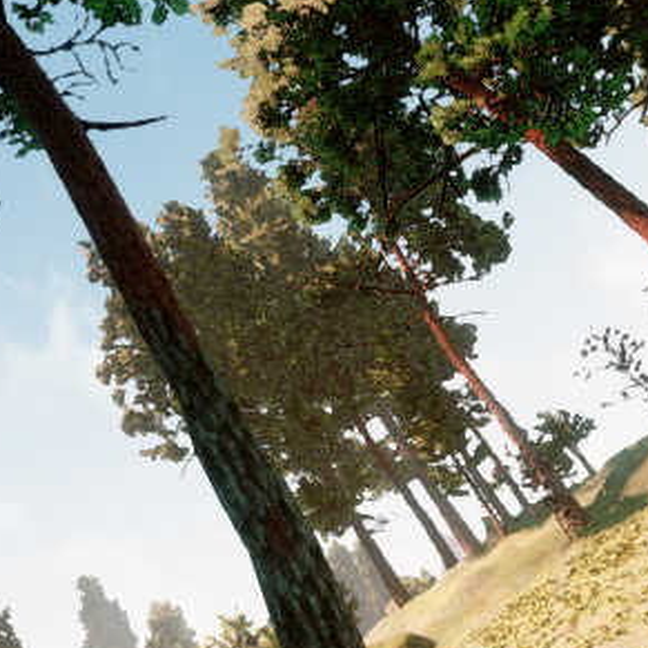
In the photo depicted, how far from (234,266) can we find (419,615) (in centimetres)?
3955

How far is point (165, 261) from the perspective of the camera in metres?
69.4

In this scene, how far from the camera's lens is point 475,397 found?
216 feet

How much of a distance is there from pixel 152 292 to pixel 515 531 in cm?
5075

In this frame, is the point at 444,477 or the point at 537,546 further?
the point at 444,477

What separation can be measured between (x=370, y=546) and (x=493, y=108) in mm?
47306

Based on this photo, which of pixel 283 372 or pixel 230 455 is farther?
pixel 283 372

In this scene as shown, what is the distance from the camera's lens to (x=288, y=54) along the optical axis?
2640 cm

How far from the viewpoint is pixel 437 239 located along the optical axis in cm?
5085

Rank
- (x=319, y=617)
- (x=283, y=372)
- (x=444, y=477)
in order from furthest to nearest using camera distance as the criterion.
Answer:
(x=283, y=372) > (x=444, y=477) > (x=319, y=617)

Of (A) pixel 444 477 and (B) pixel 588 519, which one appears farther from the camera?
(A) pixel 444 477

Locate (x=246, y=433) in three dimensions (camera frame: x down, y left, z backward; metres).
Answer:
(0.95, 0.70, -5.98)

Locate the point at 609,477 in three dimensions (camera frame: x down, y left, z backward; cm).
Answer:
(965, -1653, -4680)

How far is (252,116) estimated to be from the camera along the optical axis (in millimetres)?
20054

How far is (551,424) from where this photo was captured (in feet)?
179

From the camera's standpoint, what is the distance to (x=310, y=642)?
5.08 metres

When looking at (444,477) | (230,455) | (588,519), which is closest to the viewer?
(230,455)

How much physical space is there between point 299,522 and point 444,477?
157ft

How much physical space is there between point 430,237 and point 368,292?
557cm

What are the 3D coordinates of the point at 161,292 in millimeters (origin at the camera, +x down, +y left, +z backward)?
(-267, 1525, -6426)

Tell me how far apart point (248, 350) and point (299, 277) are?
9.98 meters

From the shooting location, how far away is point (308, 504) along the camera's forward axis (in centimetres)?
5863

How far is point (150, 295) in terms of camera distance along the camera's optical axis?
21.0ft
